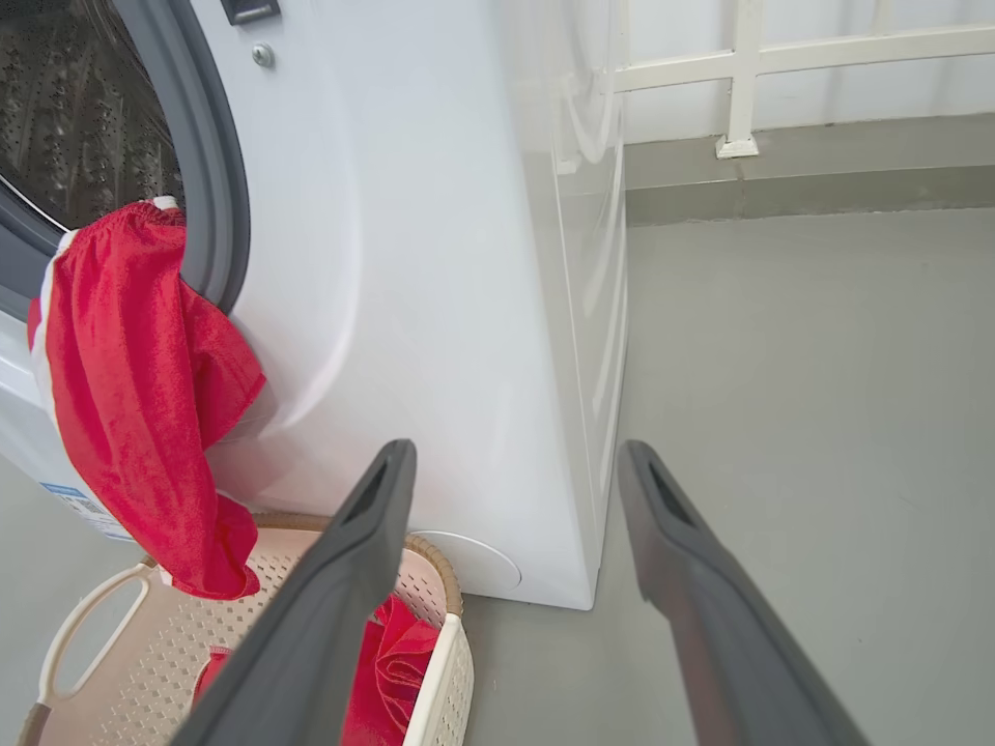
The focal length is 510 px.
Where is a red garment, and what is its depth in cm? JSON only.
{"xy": [143, 361], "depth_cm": 28.5}
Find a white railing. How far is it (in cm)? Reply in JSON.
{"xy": [746, 60], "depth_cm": 82.1}
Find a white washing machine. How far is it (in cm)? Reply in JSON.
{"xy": [378, 138], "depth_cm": 18.5}
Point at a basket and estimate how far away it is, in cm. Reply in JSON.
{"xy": [124, 706], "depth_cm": 38.0}
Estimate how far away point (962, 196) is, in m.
0.785
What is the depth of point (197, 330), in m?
0.290
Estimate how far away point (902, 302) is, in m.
0.654
